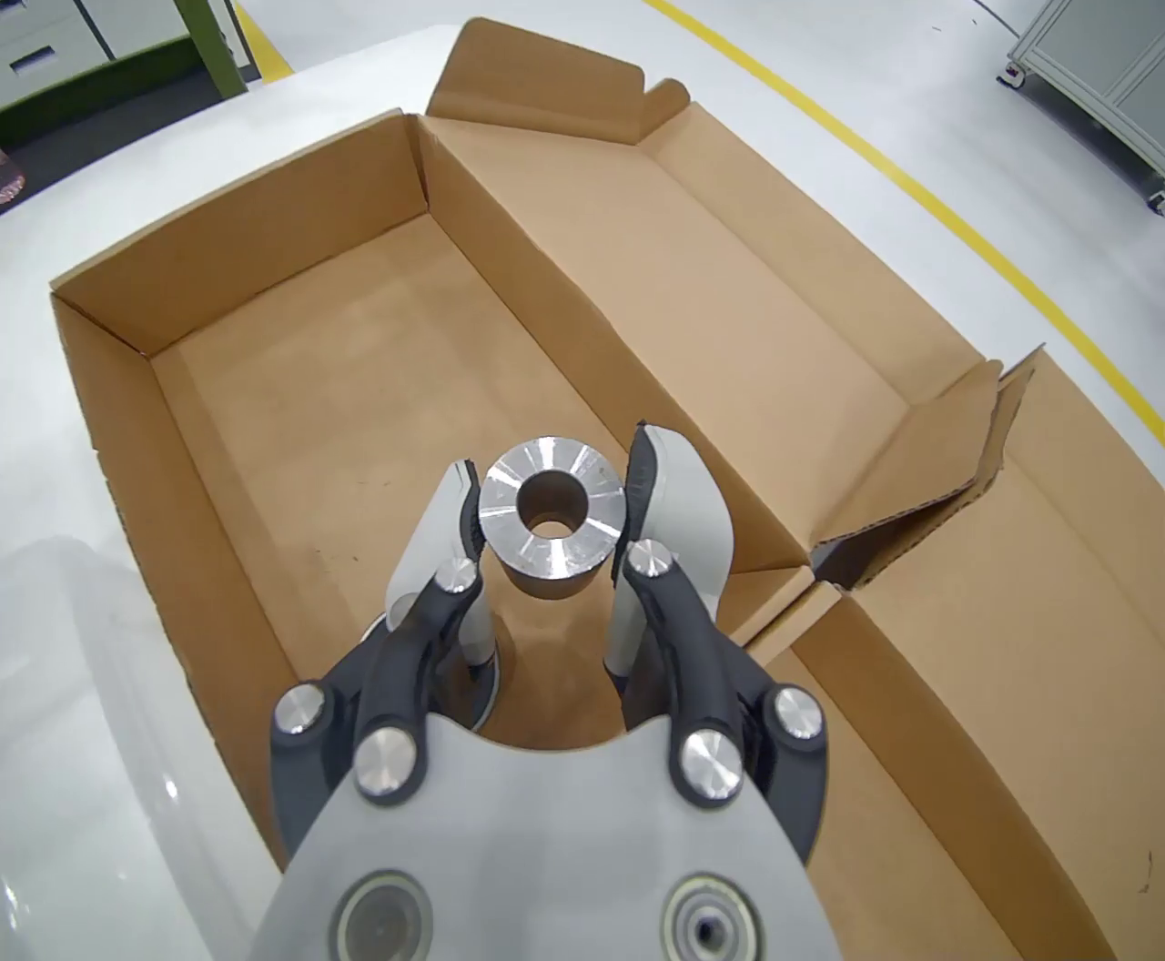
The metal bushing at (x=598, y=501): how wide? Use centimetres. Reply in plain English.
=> Something like 3.8 cm.
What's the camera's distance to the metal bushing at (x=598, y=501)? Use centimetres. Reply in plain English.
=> Close to 11.5 cm.
